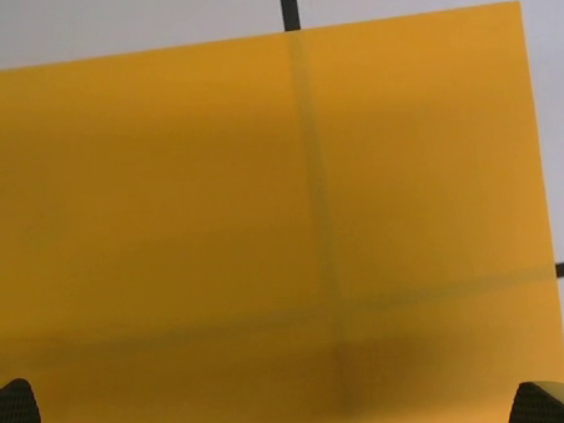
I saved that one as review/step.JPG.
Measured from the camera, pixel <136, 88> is 11.3cm away.
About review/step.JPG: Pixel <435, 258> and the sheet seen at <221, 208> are 5.4cm apart.
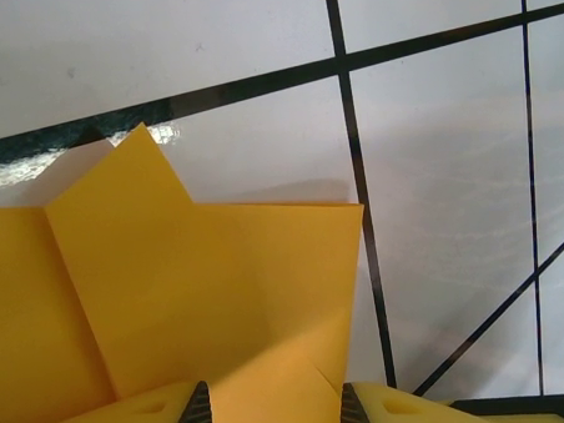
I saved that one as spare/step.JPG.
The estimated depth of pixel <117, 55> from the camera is 8.0cm.
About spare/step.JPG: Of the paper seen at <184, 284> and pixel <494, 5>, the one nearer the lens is the paper seen at <184, 284>.
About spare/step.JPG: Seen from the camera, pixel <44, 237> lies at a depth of 7.4cm.
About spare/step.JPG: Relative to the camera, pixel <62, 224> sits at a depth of 7.6cm.
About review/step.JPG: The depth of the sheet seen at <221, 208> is 11.6cm.
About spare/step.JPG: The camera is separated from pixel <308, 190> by 11.2cm.
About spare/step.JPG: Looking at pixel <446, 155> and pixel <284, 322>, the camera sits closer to pixel <284, 322>.
